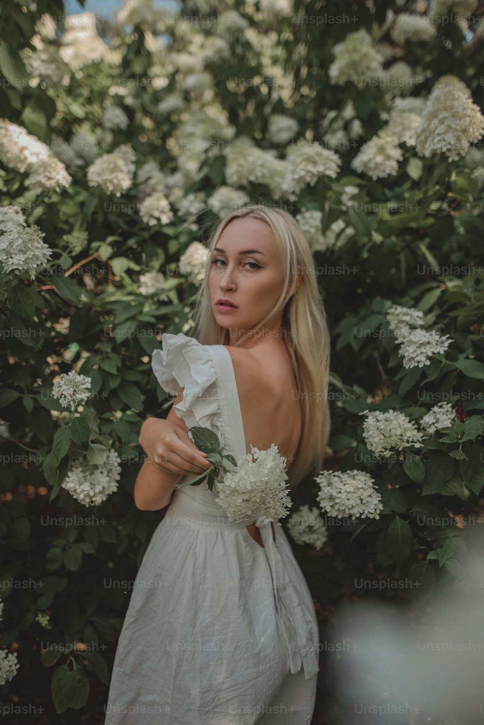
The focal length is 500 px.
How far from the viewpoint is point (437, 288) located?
226 centimetres

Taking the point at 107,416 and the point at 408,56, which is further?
the point at 408,56

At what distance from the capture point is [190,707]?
4.58ft

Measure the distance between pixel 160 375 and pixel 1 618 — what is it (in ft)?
4.14

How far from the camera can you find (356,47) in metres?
2.50

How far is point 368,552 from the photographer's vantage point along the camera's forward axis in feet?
6.70

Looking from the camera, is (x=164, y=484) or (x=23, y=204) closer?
(x=164, y=484)

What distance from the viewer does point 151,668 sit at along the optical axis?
5.07 ft

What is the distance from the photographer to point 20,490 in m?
3.53

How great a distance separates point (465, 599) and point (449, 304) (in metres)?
1.13

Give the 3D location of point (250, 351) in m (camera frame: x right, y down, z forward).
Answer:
(0.02, -0.03, 1.55)

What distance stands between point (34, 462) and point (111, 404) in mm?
410

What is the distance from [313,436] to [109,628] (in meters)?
1.17

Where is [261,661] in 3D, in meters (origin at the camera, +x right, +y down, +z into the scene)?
(0.05, 0.84, 1.43)

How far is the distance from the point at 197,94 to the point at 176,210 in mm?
1343

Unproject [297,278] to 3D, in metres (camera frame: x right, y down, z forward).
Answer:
(0.19, -0.29, 1.75)

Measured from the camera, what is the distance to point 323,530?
7.15ft

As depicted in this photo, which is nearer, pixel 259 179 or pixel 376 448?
pixel 376 448

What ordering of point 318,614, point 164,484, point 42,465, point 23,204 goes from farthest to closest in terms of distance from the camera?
point 318,614
point 23,204
point 42,465
point 164,484

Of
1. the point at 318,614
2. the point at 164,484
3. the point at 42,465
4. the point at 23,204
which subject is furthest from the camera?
the point at 318,614

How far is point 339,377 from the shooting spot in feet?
7.50

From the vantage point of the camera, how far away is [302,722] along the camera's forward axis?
1.61 metres

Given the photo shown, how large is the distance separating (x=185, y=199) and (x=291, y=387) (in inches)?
54.4
